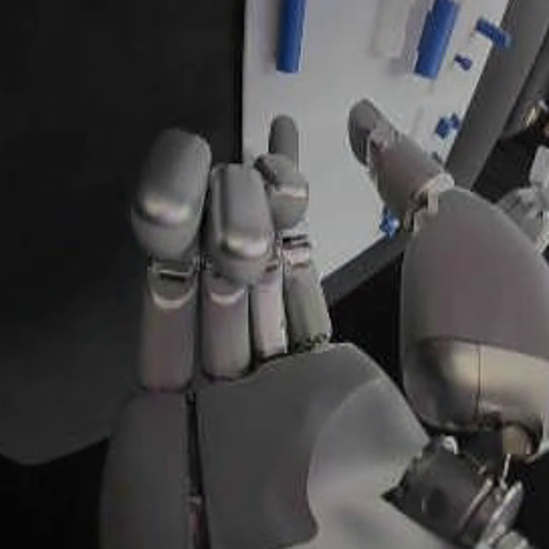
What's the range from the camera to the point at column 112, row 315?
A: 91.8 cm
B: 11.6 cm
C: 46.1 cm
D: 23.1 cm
D
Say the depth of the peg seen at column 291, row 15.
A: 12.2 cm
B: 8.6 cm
A
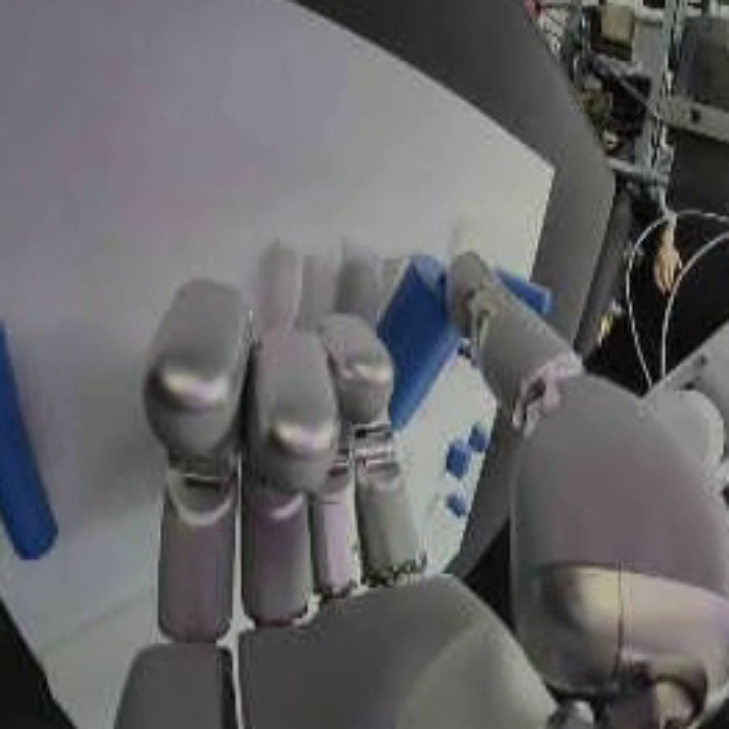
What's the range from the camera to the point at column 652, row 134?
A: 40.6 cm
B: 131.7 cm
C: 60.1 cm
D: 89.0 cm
D
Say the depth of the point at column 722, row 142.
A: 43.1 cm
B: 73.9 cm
B
